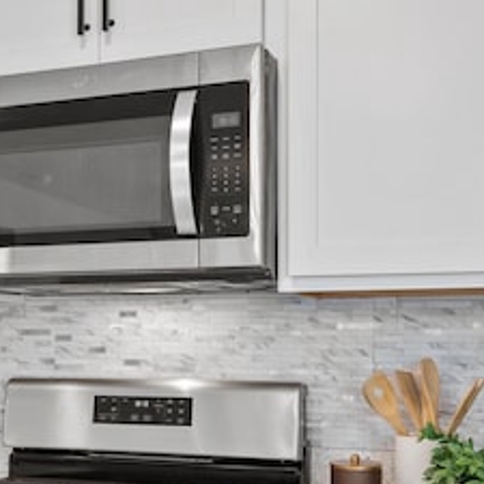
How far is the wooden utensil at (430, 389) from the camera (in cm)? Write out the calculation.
Endpoints: (428, 357), (436, 428)
Physical size ≈ 15.1 cm
Size in the image = √((436 − 428)² + (428 − 357)²) = 71 px
Focal length ≈ 890 px
Depth = focal length × physical size ÷ size in the image = 890 × 15.1 ÷ 71 = 189.3 cm
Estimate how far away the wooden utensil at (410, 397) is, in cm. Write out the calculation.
Endpoints: (401, 369), (420, 431)
Physical size ≈ 13.7 cm
Size in the image = √((420 − 401)² + (431 − 369)²) = 65 px
Depth = focal length × physical size ÷ size in the image = 890 × 13.7 ÷ 65 = 187.6 cm
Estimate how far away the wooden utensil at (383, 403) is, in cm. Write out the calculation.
Endpoints: (374, 371), (399, 436)
Physical size ≈ 14.4 cm
Size in the image = √((399 − 374)² + (436 − 371)²) = 70 px
Depth = focal length × physical size ÷ size in the image = 890 × 14.4 ÷ 70 = 183.1 cm
